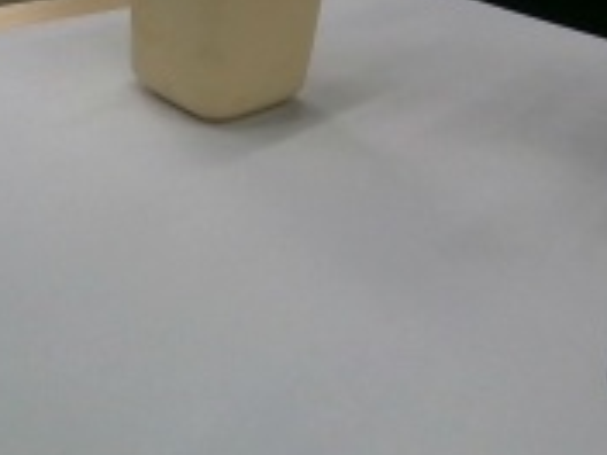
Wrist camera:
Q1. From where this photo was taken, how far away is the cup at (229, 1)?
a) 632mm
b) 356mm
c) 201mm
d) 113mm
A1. b)

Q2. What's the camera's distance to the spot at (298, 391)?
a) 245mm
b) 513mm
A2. a)

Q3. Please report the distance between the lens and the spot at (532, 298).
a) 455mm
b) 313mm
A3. b)

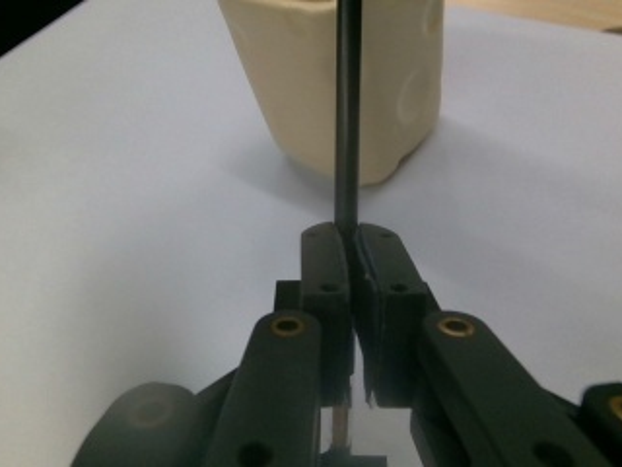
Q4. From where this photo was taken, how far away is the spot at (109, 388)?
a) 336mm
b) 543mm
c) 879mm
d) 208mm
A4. d)

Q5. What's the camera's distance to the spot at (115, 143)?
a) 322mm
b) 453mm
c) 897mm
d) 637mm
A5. a)

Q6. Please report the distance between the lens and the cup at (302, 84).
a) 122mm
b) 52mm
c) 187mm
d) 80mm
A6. c)

